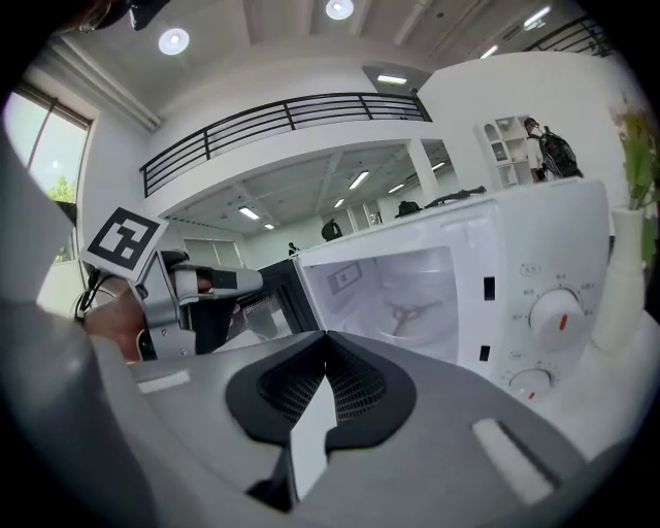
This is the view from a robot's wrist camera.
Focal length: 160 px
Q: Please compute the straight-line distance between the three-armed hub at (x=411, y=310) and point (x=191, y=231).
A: 416.3 cm.
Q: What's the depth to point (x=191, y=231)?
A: 278.7 cm.
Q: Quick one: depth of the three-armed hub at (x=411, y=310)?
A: 32.5 cm.
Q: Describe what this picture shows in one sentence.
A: A fisheye view from a gripper shows an open, empty-looking white microwave with two dials, next to a white vase holding a plant, with another gripper device bearing a square marker on the left and a bright room with a railed balcony behind.
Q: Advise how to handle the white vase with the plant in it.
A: Grip its body gently and keep it upright.
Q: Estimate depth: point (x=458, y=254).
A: 11.2 cm.
